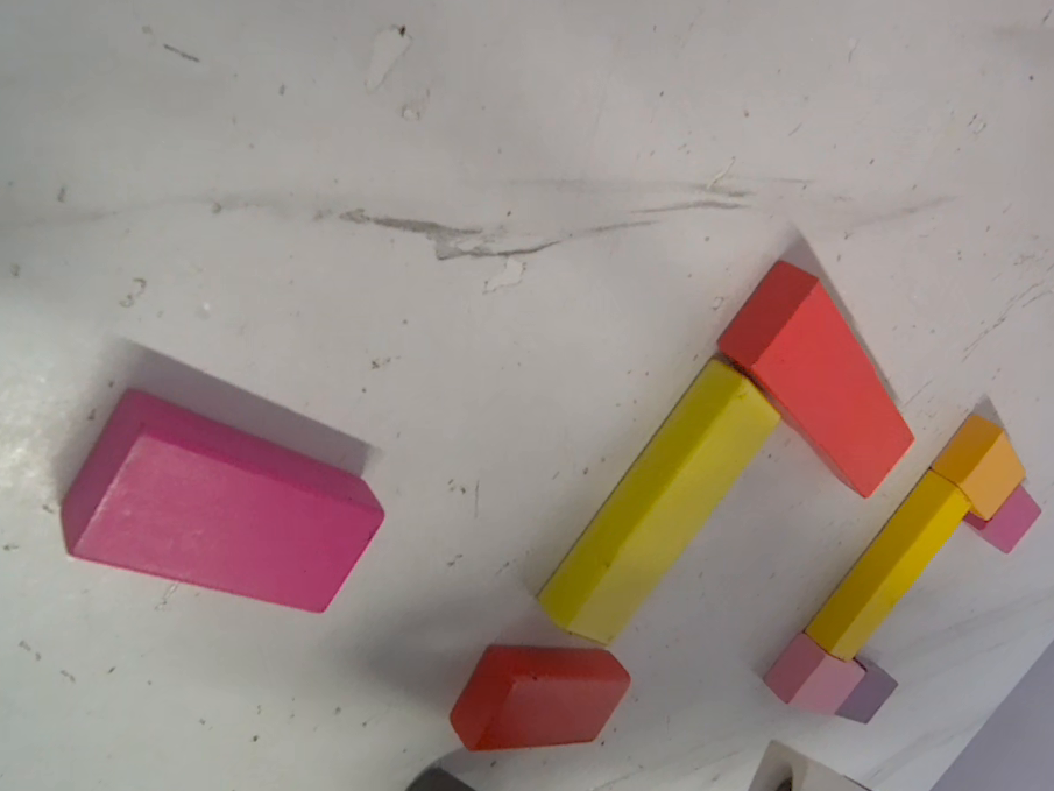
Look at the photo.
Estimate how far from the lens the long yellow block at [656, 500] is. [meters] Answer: About 0.232 meters.
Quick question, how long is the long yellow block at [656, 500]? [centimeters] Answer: About 8.8 centimeters.
